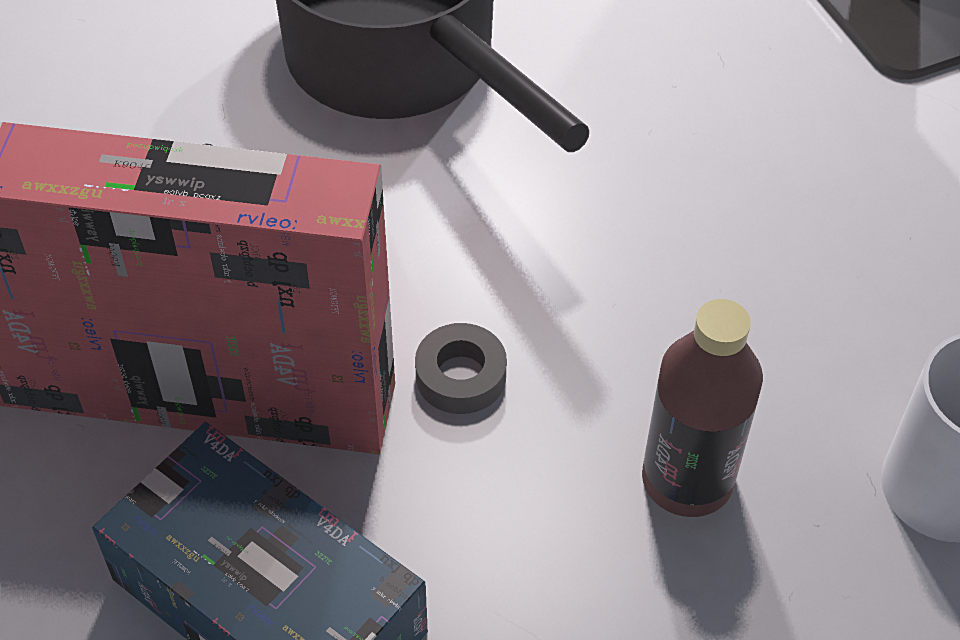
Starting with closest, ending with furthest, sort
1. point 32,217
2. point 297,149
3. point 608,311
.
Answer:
point 32,217, point 608,311, point 297,149

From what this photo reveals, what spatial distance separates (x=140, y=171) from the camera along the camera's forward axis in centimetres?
84.2

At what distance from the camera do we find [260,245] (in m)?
0.830

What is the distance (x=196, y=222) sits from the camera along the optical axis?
32.37 inches

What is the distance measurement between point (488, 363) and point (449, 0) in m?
0.373

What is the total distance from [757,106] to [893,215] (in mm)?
141

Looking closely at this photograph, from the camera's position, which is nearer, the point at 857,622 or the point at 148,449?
the point at 857,622

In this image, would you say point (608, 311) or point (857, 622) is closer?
point (857, 622)

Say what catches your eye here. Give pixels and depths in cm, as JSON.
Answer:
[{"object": "bottle", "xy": [702, 413], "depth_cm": 87.0}, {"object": "box", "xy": [251, 555], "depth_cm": 86.9}]

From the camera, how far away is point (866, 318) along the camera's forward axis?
1.057m

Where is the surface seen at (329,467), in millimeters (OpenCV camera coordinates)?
(-97, 95, 982)

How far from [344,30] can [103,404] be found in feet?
1.050

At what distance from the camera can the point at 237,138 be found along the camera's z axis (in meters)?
1.155

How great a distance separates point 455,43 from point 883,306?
0.352 meters

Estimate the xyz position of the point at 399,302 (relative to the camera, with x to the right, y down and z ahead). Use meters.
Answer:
(-0.056, -0.012, 1.063)

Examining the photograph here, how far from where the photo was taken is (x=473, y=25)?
44.68 inches

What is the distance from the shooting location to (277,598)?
853 millimetres

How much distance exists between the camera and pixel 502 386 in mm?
1013
